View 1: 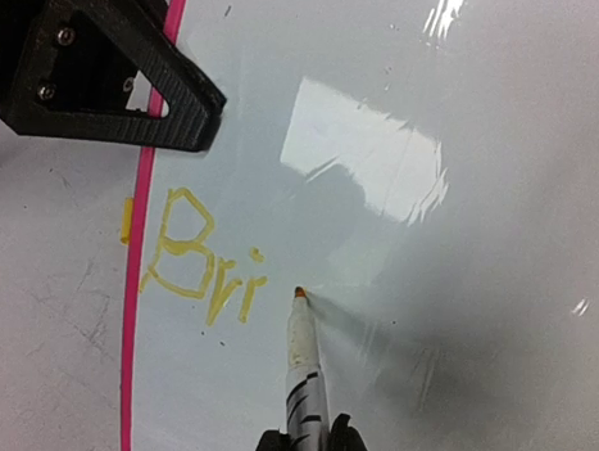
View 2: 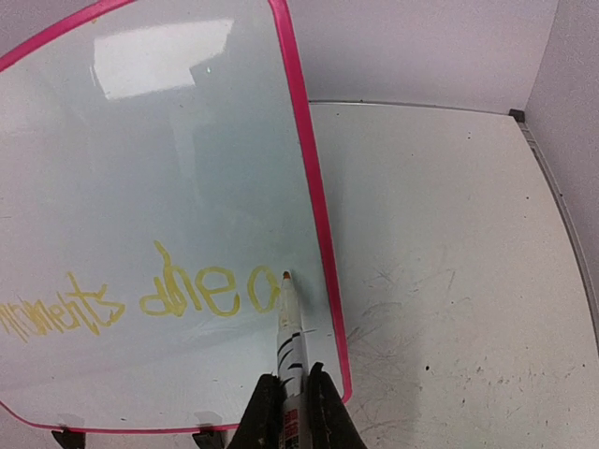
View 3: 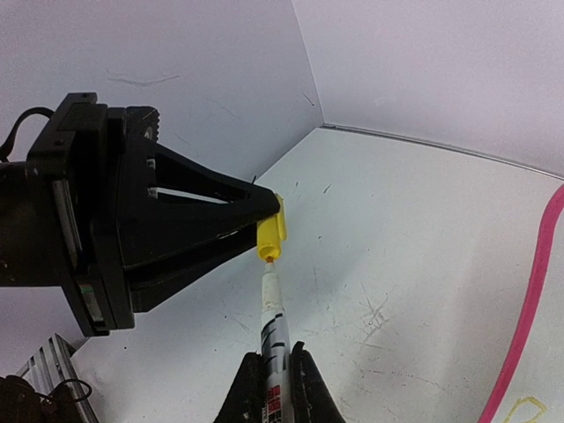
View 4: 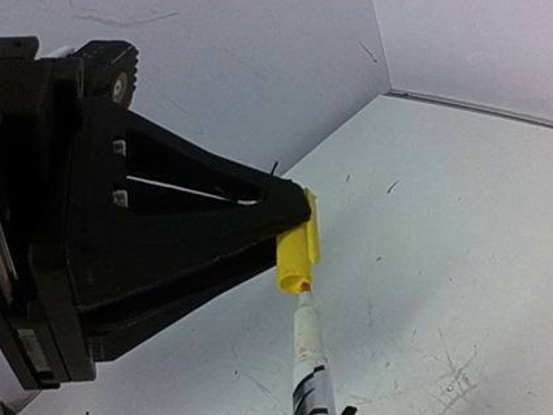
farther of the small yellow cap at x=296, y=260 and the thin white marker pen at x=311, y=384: The small yellow cap.
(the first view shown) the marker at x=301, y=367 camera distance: 10.7 cm.
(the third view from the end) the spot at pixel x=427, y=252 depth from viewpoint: 32.2 cm.
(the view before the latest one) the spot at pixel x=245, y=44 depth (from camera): 52.7 cm.
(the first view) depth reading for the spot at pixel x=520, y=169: 10.6 cm.
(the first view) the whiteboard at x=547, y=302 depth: 10.9 cm.
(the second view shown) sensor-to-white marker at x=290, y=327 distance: 11.3 cm.
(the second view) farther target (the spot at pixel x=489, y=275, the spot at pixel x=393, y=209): The spot at pixel x=393, y=209.
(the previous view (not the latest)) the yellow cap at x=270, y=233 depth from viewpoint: 14.7 cm.
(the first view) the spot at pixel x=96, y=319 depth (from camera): 29.9 cm.
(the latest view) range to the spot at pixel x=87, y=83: 16.5 cm.
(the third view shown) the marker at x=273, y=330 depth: 10.0 cm.
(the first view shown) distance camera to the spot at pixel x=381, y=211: 12.3 cm.
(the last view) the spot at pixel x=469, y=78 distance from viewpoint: 60.0 cm.
